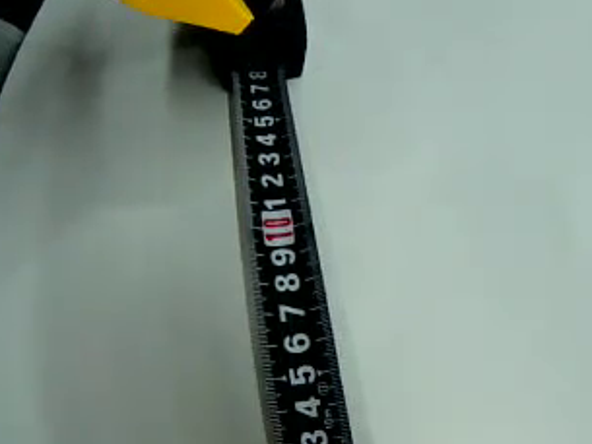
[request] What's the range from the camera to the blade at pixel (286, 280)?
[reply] 5.0 inches
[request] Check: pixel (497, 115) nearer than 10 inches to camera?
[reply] yep
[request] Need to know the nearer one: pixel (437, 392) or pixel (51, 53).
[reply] pixel (437, 392)
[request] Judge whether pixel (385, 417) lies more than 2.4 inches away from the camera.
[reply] yep
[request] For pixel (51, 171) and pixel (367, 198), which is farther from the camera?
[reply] pixel (51, 171)
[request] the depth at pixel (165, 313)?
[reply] 5.6 inches
